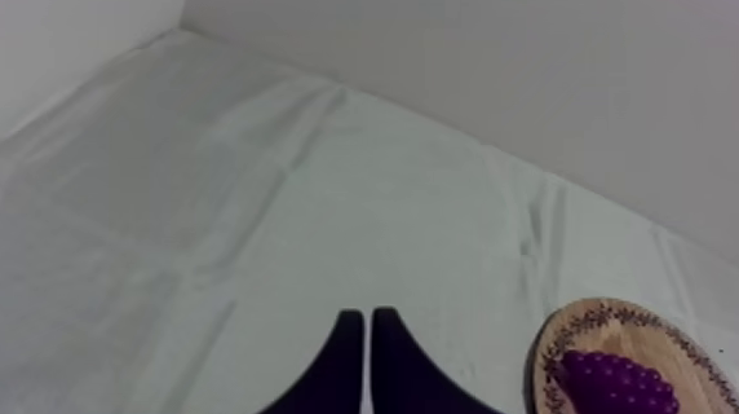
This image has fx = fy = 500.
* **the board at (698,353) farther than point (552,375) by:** 8.4 cm.
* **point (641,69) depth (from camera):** 59.2 cm.
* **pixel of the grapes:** (620,392)
